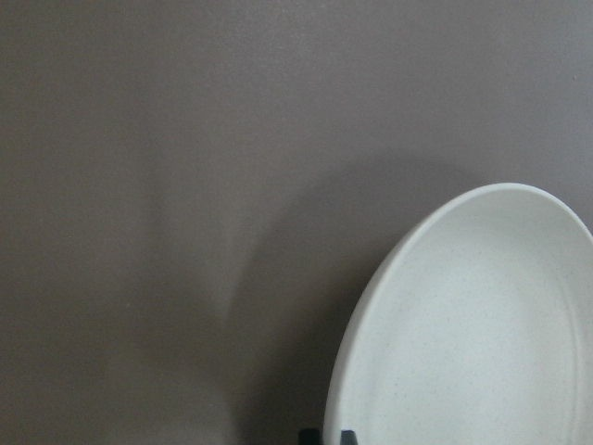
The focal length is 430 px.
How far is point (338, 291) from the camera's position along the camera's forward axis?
18.7 cm

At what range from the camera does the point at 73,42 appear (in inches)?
5.82

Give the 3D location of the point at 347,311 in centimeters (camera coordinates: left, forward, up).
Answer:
(-2.2, 18.9, -3.8)

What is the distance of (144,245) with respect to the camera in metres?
0.155

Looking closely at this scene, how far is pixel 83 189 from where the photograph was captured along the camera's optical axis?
14.7 centimetres

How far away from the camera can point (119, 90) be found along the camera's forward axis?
0.153m

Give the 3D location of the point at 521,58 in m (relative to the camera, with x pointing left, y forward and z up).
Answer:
(-0.127, 0.244, 0.094)

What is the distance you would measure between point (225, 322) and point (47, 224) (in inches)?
2.78

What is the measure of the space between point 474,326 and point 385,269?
0.075 metres

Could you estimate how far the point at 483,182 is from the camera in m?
0.228

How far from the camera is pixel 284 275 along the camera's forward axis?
177 millimetres

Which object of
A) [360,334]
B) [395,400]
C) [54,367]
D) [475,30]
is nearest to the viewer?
[54,367]

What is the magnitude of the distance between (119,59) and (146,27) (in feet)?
0.054

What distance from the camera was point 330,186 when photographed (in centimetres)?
18.8

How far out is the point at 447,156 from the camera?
0.218 meters

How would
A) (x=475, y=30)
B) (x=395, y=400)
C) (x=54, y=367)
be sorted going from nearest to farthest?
(x=54, y=367) < (x=395, y=400) < (x=475, y=30)

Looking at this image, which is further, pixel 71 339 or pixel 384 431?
pixel 384 431

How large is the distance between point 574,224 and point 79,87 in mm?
226

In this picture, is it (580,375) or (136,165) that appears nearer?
(136,165)

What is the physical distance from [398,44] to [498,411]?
0.623 ft

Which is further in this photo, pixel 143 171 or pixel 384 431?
pixel 384 431

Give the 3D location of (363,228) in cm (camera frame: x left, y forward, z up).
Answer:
(-3.0, 19.4, -0.2)

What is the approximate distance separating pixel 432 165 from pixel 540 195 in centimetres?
5.0
